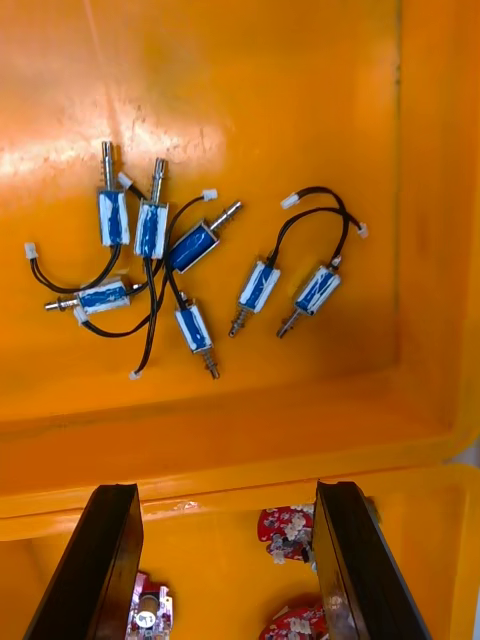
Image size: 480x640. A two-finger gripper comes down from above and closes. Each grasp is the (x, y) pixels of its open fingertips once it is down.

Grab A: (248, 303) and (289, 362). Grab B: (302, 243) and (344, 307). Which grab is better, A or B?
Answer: B

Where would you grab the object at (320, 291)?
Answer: [[294, 271], [340, 289]]

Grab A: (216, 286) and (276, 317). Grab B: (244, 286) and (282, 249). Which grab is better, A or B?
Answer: A

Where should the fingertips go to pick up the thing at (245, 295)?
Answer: [[229, 282], [275, 302]]

